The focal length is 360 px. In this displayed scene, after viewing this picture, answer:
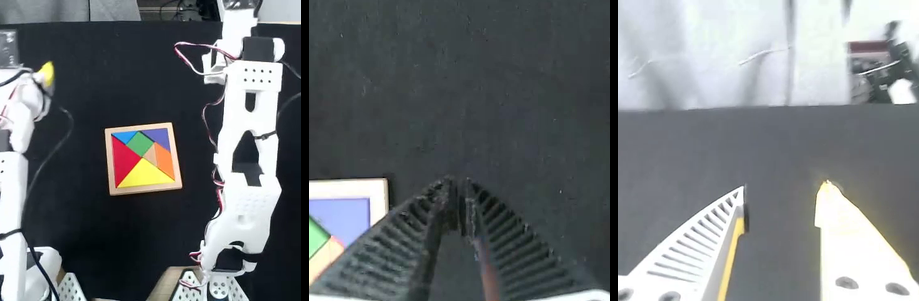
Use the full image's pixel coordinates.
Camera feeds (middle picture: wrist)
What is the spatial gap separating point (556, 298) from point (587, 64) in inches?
7.75

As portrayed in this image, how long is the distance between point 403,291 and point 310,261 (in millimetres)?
198

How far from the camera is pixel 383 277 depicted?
0.088 metres

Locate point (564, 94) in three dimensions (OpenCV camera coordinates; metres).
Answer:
(0.071, -0.038, 0.242)

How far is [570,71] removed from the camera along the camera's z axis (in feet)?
0.792

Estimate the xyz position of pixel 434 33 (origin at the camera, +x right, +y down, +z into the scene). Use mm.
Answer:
(-16, -78, 246)

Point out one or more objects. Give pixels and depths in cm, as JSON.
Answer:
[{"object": "tray", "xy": [309, 188], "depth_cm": 25.6}]

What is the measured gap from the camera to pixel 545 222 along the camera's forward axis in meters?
0.248

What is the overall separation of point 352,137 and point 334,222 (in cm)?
5.8

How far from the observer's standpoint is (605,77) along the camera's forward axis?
0.240 m

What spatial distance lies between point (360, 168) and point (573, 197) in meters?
0.147

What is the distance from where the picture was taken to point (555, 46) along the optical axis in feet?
0.792

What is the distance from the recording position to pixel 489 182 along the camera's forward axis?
249 mm

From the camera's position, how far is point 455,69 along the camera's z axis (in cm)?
24.7

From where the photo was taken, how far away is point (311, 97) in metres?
0.255
